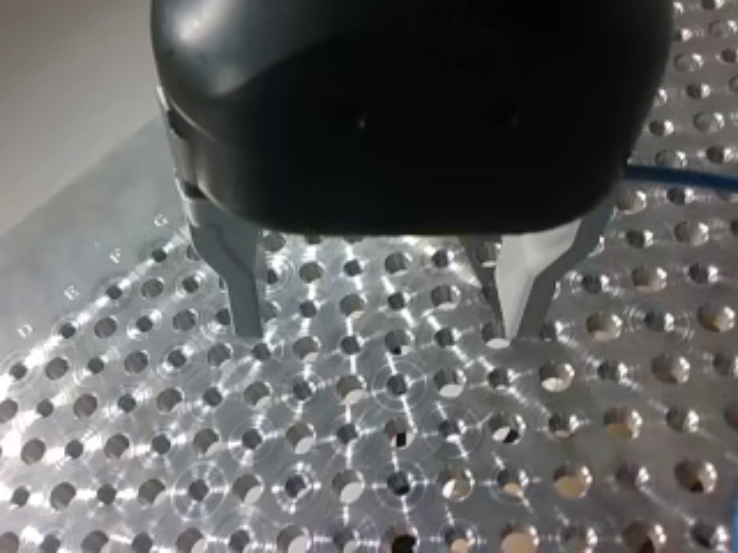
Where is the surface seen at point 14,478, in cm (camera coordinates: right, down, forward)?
(-10.8, 6.1, 20.7)

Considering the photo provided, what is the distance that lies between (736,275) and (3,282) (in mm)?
243

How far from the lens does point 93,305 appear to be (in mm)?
239

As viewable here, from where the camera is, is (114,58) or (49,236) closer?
(49,236)

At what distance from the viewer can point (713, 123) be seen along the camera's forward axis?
0.232m

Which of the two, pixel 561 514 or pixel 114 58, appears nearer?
pixel 561 514

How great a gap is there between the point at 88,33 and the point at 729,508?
1705 millimetres

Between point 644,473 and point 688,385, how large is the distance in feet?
0.088

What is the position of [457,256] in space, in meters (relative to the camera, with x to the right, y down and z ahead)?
(0.028, -0.006, 0.221)

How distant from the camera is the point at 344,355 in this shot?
21.0cm

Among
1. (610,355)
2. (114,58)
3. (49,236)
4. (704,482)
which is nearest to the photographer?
(704,482)

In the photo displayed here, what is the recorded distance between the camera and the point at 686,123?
233 millimetres

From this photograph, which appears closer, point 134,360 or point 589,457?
point 589,457

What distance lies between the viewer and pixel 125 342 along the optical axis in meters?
0.228

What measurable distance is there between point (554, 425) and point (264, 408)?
0.268 ft

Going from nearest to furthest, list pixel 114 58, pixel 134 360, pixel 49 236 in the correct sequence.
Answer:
pixel 134 360 → pixel 49 236 → pixel 114 58

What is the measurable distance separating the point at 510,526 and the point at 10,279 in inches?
7.69

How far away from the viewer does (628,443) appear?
0.180 meters

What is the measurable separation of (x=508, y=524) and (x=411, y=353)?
0.054 meters

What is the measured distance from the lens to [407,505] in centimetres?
18.1

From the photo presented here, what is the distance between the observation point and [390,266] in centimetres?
22.5

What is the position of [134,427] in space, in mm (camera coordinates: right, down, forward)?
(-71, 46, 209)

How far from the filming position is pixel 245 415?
204mm
